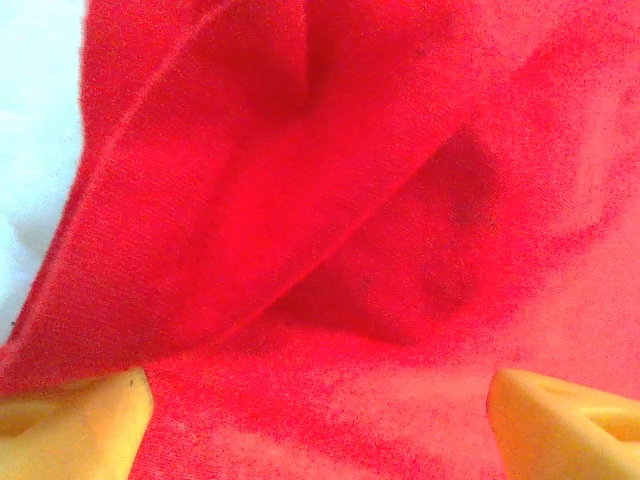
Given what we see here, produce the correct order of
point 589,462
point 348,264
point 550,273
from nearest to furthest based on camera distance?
point 589,462
point 348,264
point 550,273

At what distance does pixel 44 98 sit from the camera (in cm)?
8.3

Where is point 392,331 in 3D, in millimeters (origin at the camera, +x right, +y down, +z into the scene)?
(23, 26, 116)

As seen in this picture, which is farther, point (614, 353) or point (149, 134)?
point (614, 353)

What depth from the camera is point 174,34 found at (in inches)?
3.44

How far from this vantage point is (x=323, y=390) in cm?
11.0

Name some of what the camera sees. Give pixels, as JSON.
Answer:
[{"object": "t-shirt", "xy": [330, 230]}]

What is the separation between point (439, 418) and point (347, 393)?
0.032m

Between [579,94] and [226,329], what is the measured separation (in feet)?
0.456

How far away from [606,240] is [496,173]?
0.187 ft

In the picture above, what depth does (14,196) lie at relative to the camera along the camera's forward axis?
8.3 centimetres

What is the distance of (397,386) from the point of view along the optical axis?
117 mm

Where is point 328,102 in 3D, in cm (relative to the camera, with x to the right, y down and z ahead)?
(0.4, -3.6, 10.0)

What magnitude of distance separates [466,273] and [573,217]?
0.048m

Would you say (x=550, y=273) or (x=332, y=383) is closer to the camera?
(x=332, y=383)

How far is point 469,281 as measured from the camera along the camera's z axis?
122 millimetres

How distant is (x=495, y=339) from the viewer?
4.99 inches

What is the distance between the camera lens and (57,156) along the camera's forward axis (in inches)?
3.33
